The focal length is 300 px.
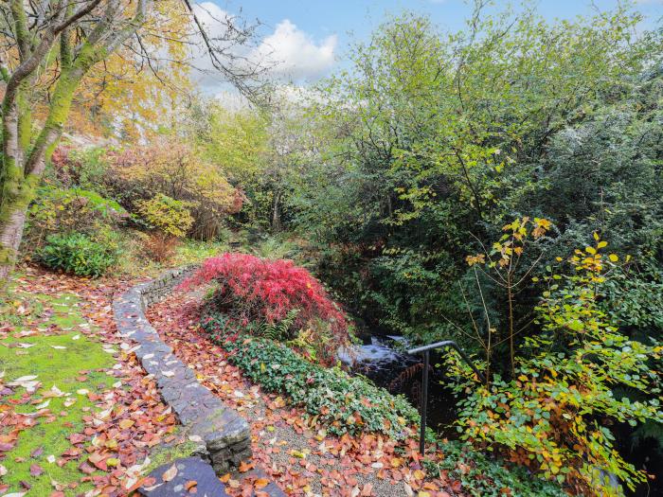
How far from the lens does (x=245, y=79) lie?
15.2 ft

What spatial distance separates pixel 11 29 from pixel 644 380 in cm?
810

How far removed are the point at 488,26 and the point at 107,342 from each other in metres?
7.84

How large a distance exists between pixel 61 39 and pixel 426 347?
5865 millimetres

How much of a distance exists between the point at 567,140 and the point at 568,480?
4.22 meters

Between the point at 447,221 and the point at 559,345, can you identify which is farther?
the point at 447,221

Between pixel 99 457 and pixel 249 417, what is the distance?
138 cm

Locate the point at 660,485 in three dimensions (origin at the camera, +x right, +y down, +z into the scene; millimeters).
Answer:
(3842, 2764, 3510)

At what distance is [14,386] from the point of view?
97.2 inches

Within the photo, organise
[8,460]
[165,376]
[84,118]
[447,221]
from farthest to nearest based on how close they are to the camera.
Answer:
1. [84,118]
2. [447,221]
3. [165,376]
4. [8,460]

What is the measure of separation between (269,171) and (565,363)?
1237 centimetres

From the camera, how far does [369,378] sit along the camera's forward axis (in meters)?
5.34

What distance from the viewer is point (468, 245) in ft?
17.6

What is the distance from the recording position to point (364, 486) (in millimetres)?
2715

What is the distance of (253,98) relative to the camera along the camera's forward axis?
478 cm

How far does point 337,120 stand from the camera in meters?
7.49

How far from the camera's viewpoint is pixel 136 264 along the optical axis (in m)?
6.68

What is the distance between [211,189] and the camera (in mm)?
9961

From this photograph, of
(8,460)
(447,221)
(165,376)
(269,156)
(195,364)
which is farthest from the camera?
(269,156)

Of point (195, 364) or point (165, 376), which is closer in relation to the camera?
point (165, 376)

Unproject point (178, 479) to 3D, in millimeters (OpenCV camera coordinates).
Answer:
(-966, 1459, 1898)

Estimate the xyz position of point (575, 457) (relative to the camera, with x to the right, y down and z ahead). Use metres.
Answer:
(2.42, 2.08, 2.99)

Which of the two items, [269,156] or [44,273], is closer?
[44,273]
